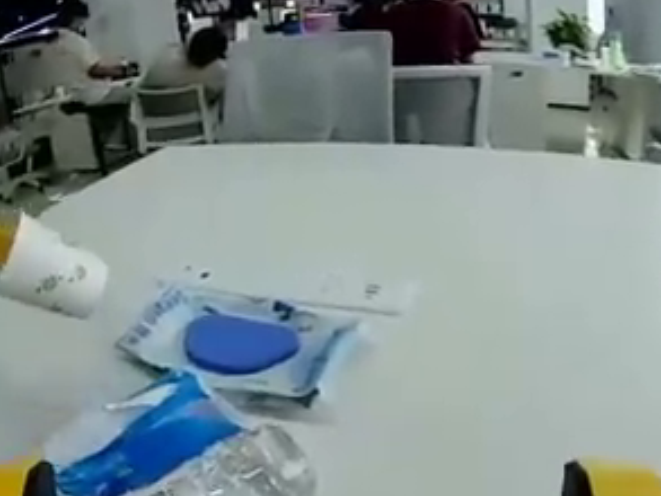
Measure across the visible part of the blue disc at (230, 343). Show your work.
Real size ≈ 10.4 cm
Edge pixels: (186, 343), (298, 343)
Size in pixels = 298 − 186 = 112 px
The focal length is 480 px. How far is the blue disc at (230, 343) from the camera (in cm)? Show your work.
Distance = focal length × real size / size in pixels = 480 × 10.4 / 112 = 44.6 cm
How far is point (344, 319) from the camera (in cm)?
44.7
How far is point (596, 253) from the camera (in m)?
0.523
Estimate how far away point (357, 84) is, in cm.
116.2
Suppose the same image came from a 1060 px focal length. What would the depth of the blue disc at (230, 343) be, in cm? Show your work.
Distance = focal length × real size / size in pixels = 1060 × 10.4 / 112 = 98.4 cm
